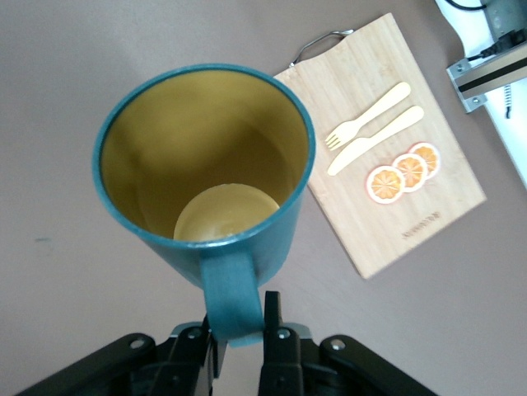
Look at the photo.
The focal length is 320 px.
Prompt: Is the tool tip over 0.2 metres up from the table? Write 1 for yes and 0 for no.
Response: 1

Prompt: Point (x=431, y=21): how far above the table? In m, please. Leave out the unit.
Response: 0.000

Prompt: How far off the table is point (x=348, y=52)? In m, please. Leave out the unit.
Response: 0.015

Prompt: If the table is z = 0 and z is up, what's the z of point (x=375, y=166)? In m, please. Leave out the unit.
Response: 0.016

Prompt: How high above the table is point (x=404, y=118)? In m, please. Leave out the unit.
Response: 0.021

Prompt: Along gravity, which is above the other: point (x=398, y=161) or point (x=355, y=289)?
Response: point (x=398, y=161)

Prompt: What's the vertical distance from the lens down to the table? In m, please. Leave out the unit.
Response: 0.470

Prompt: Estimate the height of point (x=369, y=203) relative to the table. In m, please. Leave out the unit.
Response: 0.015

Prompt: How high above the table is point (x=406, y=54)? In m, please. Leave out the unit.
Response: 0.015

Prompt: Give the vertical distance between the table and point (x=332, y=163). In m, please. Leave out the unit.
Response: 0.018

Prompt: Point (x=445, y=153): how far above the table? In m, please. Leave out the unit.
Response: 0.015

